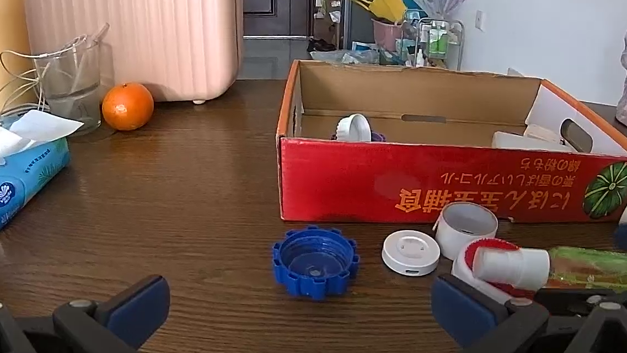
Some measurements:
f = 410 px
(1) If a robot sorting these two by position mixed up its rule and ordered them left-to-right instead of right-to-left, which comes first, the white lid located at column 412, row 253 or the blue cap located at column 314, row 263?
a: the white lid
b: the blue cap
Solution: b: the blue cap
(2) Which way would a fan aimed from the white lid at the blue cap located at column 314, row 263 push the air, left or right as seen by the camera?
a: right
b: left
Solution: b: left
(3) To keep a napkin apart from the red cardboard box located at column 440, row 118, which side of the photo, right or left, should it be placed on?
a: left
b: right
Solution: a: left
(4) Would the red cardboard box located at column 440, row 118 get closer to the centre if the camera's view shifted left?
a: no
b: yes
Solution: a: no
